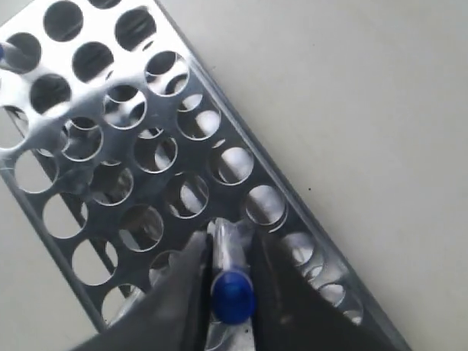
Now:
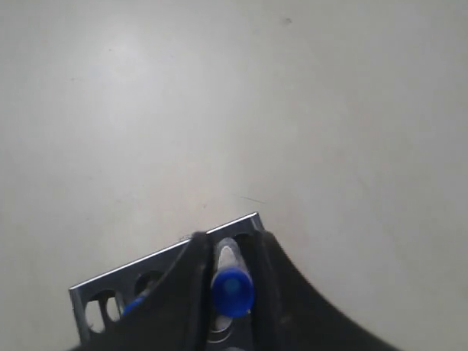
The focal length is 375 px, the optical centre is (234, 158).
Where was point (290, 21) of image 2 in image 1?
out of view
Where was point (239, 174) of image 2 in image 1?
out of view
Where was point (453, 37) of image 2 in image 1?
out of view
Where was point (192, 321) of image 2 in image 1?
on the gripper
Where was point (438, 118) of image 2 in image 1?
out of view
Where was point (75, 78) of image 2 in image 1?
out of view
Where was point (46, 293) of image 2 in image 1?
out of view
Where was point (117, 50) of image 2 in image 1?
out of view
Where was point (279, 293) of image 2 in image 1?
on the gripper
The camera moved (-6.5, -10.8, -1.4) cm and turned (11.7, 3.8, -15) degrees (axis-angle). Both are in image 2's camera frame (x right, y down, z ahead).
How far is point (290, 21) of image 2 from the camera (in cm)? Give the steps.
Match in image 1: out of view, so can't triangulate
Estimated depth ~ 36.7 cm
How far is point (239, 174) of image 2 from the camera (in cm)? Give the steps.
Match in image 1: out of view, so can't triangulate
Estimated depth ~ 31.6 cm
